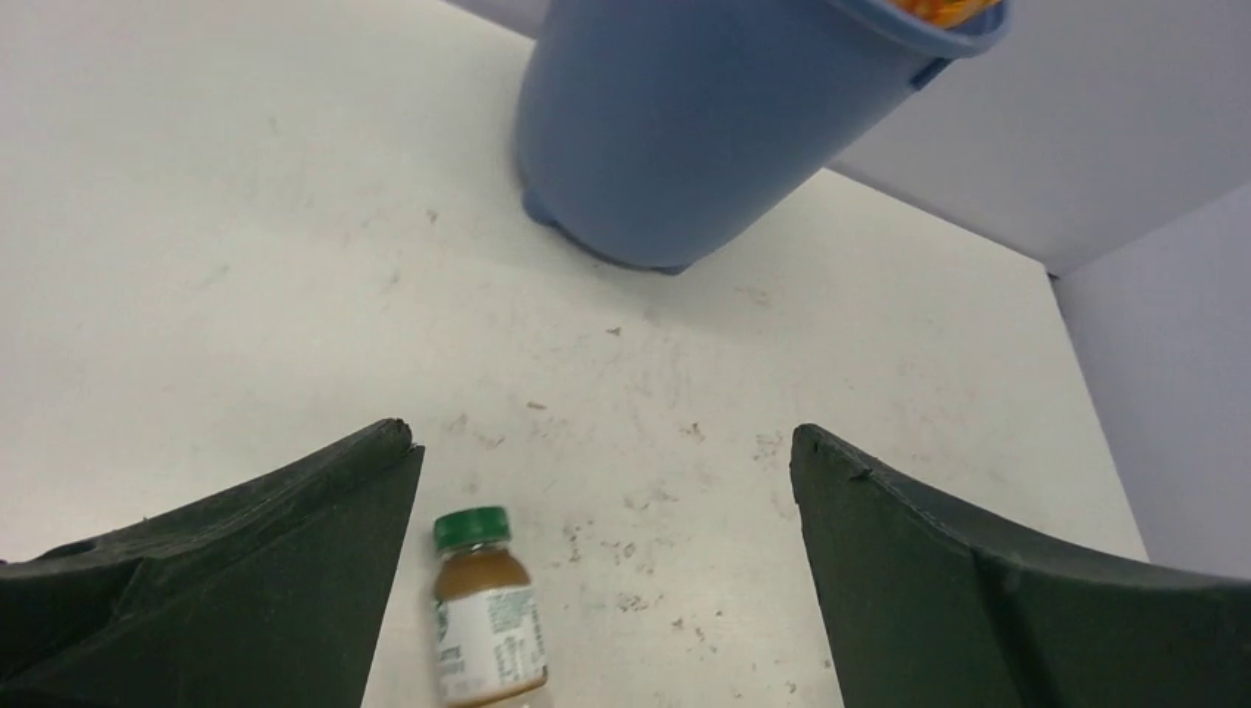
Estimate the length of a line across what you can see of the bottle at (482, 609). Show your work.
Actual span ~ 4.8 cm
Edge pixels: (437, 614), (535, 605)
Span in the image = sqrt((535 - 437)**2 + (614 - 605)**2) = 98 px
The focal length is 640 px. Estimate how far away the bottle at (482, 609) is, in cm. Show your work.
Distance from the camera = focal length * actual span / span in the image = 640 * 4.8 / 98 = 31.3 cm
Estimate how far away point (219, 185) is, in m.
0.391
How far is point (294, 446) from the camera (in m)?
0.350
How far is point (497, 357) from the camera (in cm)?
43.0
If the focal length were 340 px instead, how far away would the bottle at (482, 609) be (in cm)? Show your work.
Distance from the camera = focal length * actual span / span in the image = 340 * 4.8 / 98 = 16.7 cm
